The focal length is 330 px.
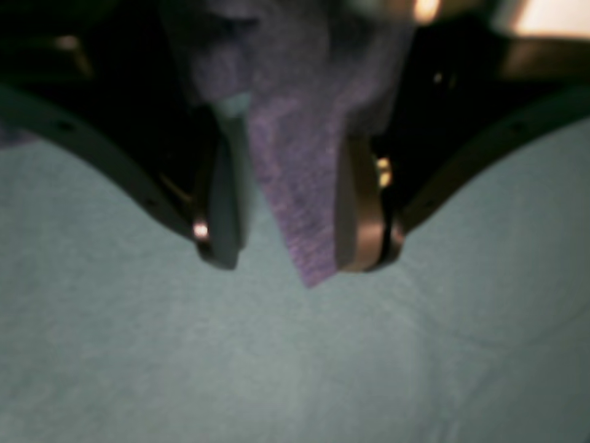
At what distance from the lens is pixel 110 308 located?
10.7cm

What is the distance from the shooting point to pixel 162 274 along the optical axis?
0.372 ft

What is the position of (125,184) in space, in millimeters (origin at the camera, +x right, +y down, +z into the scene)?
(-36, -8, 68)

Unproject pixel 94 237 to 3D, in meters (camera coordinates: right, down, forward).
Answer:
(-0.063, 0.005, 0.102)

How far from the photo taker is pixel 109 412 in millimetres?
111

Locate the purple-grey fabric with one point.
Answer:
(300, 178)

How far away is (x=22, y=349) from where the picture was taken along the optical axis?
9.7 cm

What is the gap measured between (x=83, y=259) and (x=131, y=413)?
0.057 metres

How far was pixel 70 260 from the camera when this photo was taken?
0.328 ft

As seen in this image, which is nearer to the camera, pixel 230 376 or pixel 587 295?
pixel 230 376

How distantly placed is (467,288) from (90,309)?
0.638 feet

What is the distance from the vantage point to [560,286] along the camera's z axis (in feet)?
0.842

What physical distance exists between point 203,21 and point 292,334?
0.120m

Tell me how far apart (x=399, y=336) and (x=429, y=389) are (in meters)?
0.045

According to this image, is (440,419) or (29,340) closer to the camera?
(29,340)

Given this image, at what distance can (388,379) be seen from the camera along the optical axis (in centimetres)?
17.7

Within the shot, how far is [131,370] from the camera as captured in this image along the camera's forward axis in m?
0.112

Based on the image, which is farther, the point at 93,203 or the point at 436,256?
the point at 436,256
